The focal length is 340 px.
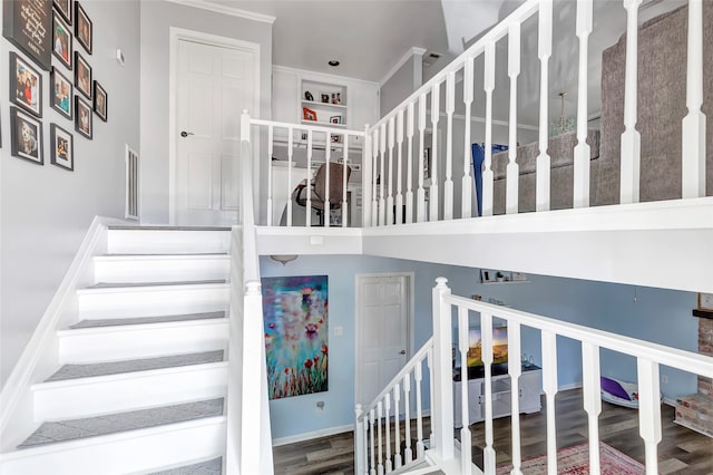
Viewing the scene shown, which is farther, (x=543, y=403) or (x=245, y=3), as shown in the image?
(x=543, y=403)

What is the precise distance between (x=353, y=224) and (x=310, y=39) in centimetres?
224

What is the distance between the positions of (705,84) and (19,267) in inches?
96.9

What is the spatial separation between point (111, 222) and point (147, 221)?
2.76 feet

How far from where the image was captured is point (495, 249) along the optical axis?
1.43 metres

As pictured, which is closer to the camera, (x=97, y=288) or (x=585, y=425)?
(x=97, y=288)

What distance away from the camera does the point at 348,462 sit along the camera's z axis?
386 cm

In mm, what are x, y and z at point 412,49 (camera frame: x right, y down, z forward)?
(668, -2228, 4047)

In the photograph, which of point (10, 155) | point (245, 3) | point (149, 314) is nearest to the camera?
point (10, 155)

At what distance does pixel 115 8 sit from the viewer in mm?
2588

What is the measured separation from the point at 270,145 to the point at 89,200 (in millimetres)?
1237

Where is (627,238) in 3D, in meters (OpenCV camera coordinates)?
(0.73, 0.00, 0.92)

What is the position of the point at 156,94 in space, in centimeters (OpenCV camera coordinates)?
(-194, -139, 330)

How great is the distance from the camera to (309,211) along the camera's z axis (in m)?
2.78

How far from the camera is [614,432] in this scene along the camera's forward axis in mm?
4359

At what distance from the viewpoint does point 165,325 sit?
5.90 feet

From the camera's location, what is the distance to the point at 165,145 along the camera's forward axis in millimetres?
3348

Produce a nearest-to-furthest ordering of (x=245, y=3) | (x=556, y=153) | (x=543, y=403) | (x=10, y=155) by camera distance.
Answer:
(x=10, y=155) < (x=556, y=153) < (x=245, y=3) < (x=543, y=403)

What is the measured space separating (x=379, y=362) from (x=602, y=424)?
3.09 m

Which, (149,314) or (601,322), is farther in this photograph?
(601,322)

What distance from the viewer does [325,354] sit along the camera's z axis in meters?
4.36

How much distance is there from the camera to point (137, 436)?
132cm

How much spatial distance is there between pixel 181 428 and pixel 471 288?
4329 mm
